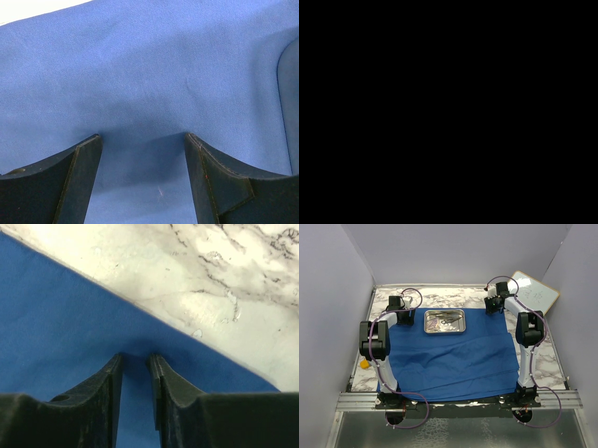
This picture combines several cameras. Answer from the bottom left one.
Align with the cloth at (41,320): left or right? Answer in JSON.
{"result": "left"}
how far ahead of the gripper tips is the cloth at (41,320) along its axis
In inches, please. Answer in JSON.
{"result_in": 0.7}
